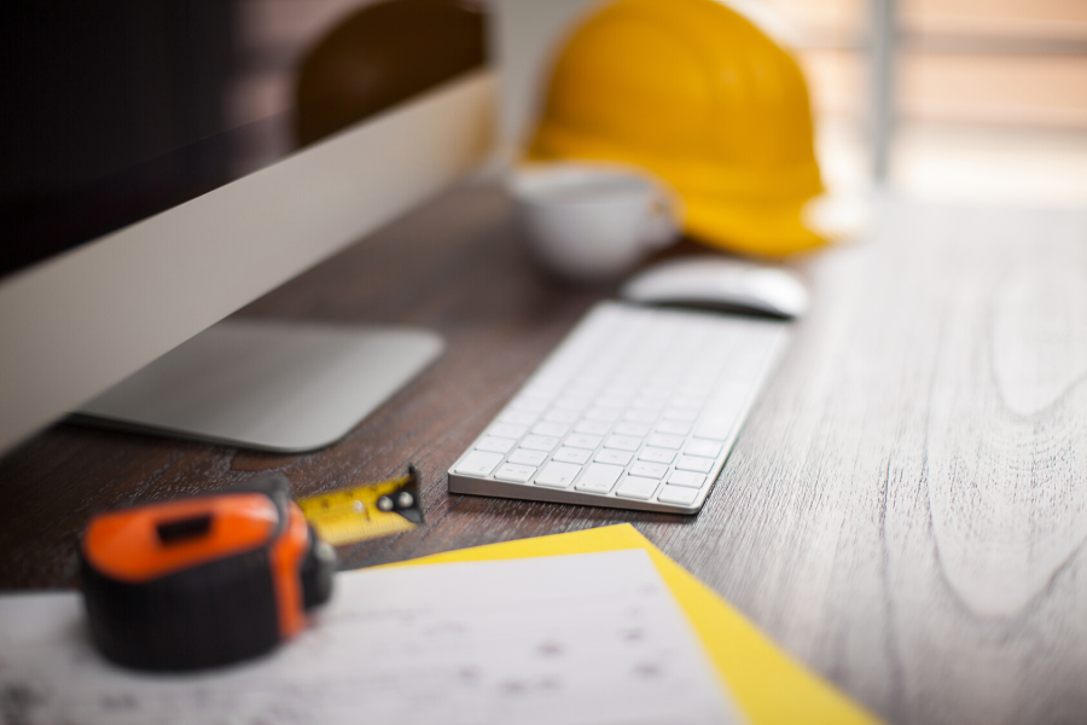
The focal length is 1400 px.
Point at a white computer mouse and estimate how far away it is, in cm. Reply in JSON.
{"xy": [719, 285], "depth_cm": 83.8}
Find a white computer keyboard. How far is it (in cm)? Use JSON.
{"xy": [628, 411], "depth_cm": 69.9}
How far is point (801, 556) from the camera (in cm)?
60.3
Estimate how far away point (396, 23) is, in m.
0.840
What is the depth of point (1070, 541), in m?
0.604
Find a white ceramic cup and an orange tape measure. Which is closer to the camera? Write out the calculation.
White ceramic cup: at (592, 218), depth ≈ 86.6 cm
Orange tape measure: at (203, 576), depth ≈ 53.0 cm
Compare the depths: 53.0 < 86.6
Closer to the camera: orange tape measure
